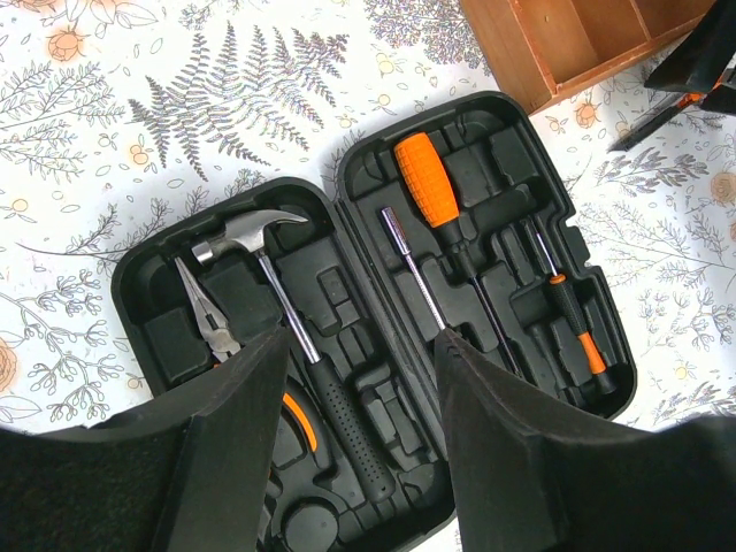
Distance from the fingertips to the screwdriver at (564,293): 22.1 cm.
The left/right gap between the gripper fingers and the case at (349,282) measures 1.0 cm to the left.
Centering the tool tip on the hammer calls for a sideways translation of 7.5 cm to the left.
The pliers at (213,324) are positioned to the gripper's left.
The case at (349,282) is at a depth of 29.0 cm.
